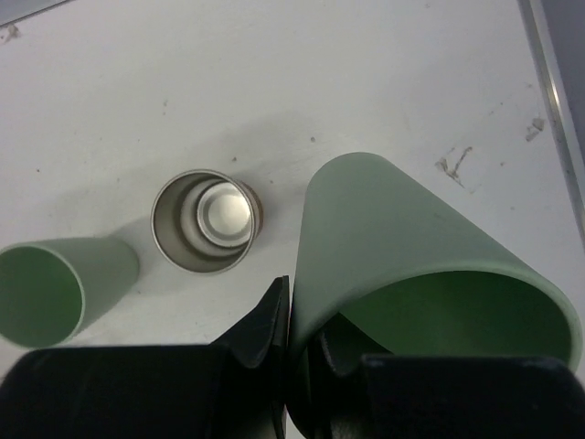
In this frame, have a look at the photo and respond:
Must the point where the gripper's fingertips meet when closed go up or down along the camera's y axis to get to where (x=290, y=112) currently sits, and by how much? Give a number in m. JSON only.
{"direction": "up", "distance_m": 0.122}

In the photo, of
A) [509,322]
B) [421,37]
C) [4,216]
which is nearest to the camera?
[509,322]

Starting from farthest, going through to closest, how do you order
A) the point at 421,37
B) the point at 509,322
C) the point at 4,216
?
the point at 4,216, the point at 421,37, the point at 509,322

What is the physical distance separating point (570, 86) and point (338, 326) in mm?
381

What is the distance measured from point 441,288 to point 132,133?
0.31 metres

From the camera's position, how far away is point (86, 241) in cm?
29.2

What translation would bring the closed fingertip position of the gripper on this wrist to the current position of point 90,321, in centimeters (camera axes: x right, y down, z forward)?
(-15.3, 5.3, 11.3)

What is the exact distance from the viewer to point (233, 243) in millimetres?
345

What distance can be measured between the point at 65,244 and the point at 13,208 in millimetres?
144

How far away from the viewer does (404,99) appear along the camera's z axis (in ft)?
1.07

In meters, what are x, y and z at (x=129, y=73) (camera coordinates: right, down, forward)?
(-0.159, -0.141, 0.331)

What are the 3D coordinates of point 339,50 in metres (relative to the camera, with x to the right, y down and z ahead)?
(0.036, -0.158, 0.323)

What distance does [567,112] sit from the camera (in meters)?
0.34

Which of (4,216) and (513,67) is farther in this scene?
(4,216)

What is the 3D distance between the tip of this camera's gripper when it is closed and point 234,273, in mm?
212

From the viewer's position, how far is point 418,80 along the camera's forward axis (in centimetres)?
32.4

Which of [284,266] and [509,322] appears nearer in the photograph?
[509,322]

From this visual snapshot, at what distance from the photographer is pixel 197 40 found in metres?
0.33

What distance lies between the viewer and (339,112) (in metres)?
0.33

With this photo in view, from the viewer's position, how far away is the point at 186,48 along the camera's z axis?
32.7 cm

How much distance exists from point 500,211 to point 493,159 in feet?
0.16

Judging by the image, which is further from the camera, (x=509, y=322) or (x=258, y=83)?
(x=258, y=83)

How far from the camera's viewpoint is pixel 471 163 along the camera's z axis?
13.07 inches

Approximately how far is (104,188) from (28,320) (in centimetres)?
13.2

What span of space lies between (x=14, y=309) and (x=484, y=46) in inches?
17.49

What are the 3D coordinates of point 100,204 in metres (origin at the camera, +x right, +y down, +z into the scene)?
(-0.194, -0.020, 0.346)

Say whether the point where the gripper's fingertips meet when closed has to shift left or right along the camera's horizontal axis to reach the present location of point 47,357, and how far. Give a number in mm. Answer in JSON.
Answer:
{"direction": "left", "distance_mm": 23}
